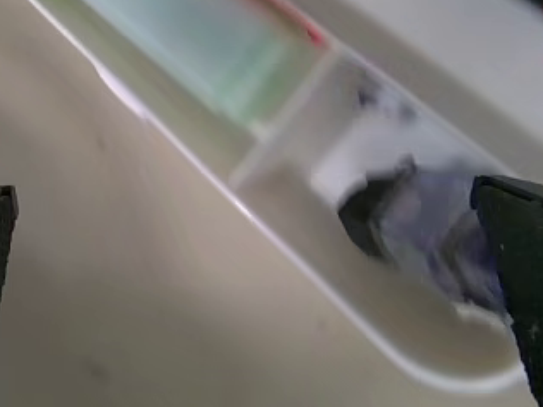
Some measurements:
Question: Relative to the camera, is the spot at pixel (85,124) farther off than the spot at pixel (272,35)? Write 1 for yes and 0 for no.
Answer: 1

Question: Of the two, the spot at pixel (289,129) and the spot at pixel (6,59), which is closest to the camera?
Answer: the spot at pixel (289,129)

Question: In terms of distance to the camera, which is greater: the spot at pixel (526,296) or the spot at pixel (189,18)?
Answer: the spot at pixel (189,18)

Question: Depth to the spot at pixel (134,21), please. [metres] Round it.
Answer: 0.18 metres

